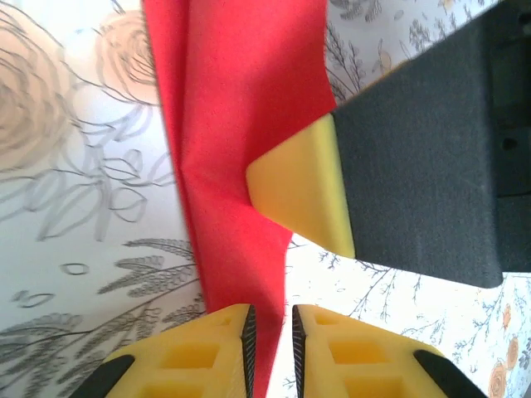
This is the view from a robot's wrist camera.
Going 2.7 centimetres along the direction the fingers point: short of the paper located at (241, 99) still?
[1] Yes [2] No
1
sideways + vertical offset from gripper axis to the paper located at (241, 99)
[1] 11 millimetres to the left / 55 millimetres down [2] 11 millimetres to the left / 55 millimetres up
2
